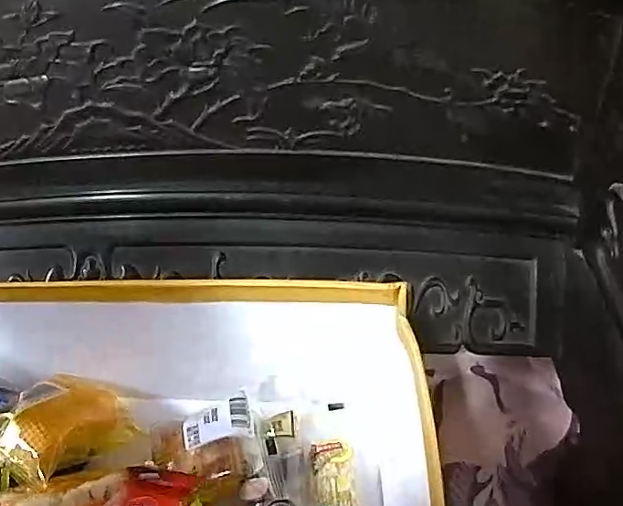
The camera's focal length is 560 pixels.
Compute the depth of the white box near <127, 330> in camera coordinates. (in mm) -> 306 millimetres
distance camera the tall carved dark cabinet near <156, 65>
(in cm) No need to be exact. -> 27 centimetres
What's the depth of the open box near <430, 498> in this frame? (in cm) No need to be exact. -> 22 centimetres
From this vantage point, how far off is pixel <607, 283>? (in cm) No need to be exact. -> 31 centimetres
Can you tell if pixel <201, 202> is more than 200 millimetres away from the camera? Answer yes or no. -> Yes
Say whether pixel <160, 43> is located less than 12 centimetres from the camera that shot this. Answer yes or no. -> No
